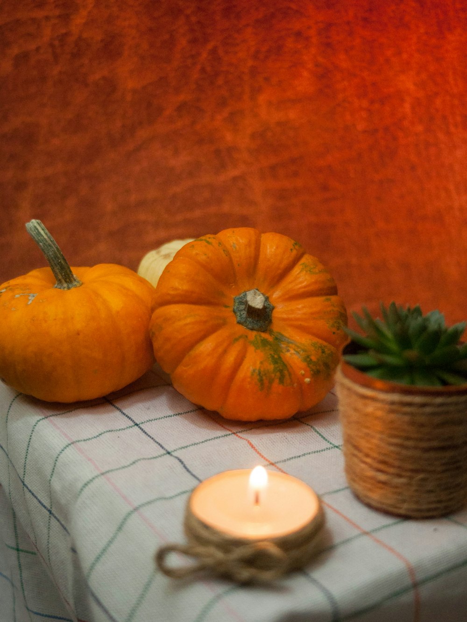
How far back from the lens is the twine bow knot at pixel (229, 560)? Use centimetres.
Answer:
37 cm.
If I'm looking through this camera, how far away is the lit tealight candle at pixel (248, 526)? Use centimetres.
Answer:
38 cm.
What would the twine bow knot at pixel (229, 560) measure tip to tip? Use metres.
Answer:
0.05 m.
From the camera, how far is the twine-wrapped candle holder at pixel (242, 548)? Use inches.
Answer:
15 in.
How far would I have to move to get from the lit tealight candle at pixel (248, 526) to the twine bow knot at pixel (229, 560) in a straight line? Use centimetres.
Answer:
2 cm.
